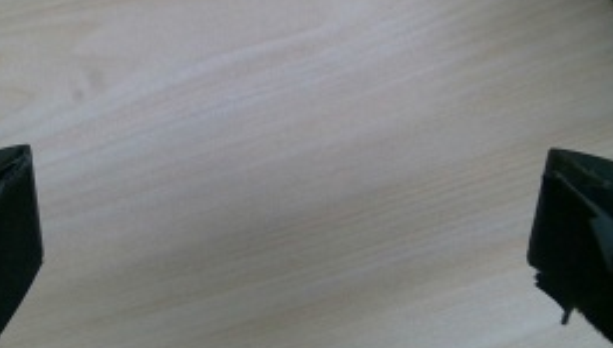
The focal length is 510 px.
the surface at (492, 108) distance from lens (centimetres):
19
distance to the surface at (276, 234) minus distance to the surface at (572, 251) (centimetres):
9
sensor-to-surface at (490, 279) distance (centimetres):
18
straight-line distance the surface at (572, 251) to the surface at (492, 108) (centimetres):
11
the surface at (292, 169) distance from lens (centimetres):
18
straight-line distance the surface at (292, 169) to the surface at (101, 321) (centimetres):
8
distance from camera to the surface at (294, 337) (centimetres):
17
